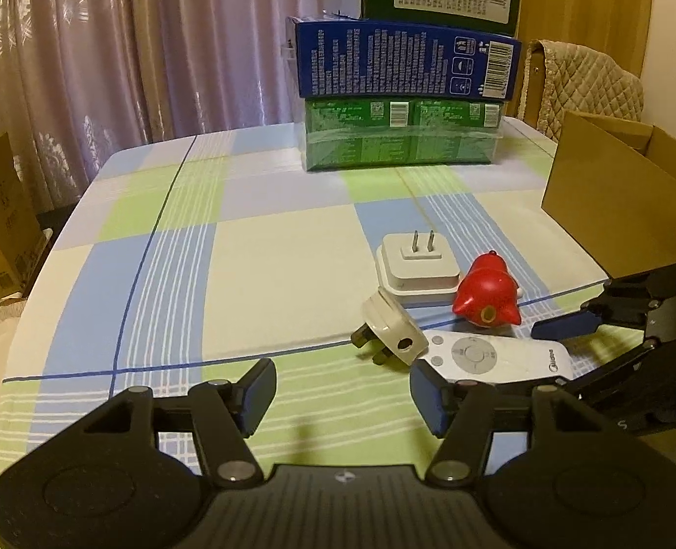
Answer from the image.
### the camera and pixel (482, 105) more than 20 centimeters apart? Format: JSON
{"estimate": true}

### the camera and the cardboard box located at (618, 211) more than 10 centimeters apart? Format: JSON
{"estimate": true}

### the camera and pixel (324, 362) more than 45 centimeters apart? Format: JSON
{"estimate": false}

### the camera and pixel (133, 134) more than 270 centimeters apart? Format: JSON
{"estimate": false}

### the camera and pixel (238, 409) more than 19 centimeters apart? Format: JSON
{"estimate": false}

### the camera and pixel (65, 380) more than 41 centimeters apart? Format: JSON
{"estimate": false}

